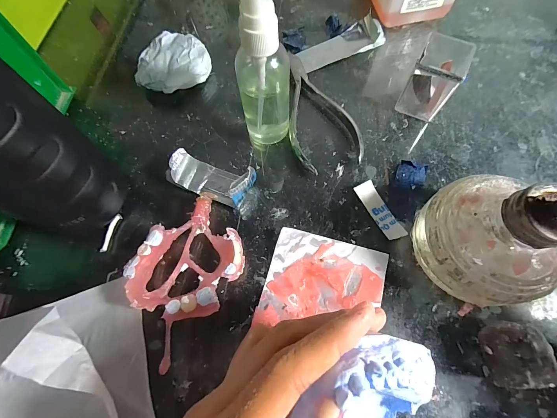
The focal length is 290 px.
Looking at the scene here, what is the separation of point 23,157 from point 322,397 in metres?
0.17

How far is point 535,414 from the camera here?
0.528 feet

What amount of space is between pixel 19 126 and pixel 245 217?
132 mm

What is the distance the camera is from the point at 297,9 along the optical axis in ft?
0.96

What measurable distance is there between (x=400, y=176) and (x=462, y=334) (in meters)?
0.11

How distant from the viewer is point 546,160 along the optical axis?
0.22 m

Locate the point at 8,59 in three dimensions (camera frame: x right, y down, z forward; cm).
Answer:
(-18.9, -10.4, 20.1)

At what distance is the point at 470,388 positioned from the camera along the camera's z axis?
16.7cm

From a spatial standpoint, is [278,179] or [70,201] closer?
[70,201]

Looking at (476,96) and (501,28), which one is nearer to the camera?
(476,96)

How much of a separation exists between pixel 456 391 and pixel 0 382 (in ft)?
0.87

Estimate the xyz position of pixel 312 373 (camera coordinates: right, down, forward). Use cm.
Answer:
(1.2, 5.8, 10.1)

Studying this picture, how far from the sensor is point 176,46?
24.8cm

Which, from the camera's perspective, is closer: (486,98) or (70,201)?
(70,201)

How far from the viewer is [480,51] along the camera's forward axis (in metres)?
0.26

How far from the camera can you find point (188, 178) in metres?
0.22

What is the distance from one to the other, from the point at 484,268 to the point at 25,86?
250 millimetres

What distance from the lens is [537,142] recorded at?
0.742 feet

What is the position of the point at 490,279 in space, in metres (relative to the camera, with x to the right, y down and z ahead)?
(0.112, 0.037, 0.149)

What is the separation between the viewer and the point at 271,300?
188mm

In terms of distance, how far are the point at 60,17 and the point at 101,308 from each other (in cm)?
29.8

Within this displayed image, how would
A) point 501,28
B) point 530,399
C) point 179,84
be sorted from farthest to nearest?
point 501,28 → point 179,84 → point 530,399

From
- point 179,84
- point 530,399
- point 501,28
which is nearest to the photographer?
point 530,399
